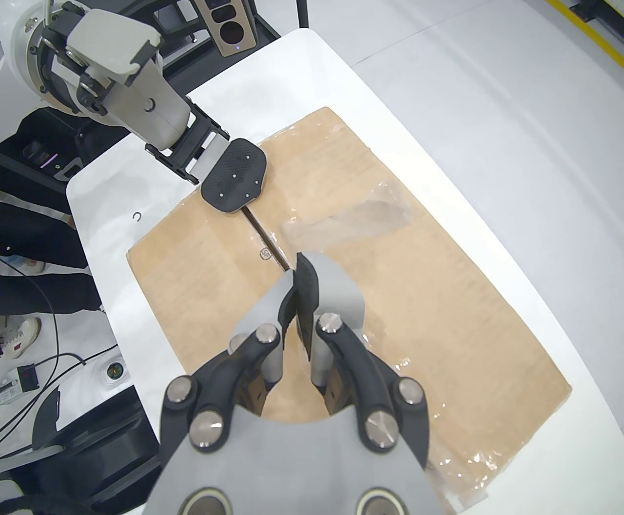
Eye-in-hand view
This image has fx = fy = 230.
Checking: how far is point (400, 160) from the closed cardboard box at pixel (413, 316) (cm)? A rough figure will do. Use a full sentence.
The 3D distance between point (400, 160) and the closed cardboard box at pixel (413, 316) comes to 29 centimeters.
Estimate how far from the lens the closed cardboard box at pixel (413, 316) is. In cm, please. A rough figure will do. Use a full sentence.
The scene depth at the closed cardboard box at pixel (413, 316) is 17 centimeters.
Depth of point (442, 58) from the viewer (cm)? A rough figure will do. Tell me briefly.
Measured from the camera, point (442, 58) is 107 centimeters away.
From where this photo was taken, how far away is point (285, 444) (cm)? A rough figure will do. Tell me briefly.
The scene depth at point (285, 444) is 6 centimeters.
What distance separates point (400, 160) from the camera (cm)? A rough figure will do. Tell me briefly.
Point (400, 160) appears at a camera distance of 37 centimeters.
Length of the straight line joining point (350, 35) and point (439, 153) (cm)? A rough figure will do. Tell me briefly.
Going straight from point (350, 35) to point (439, 153) covers 83 centimeters.
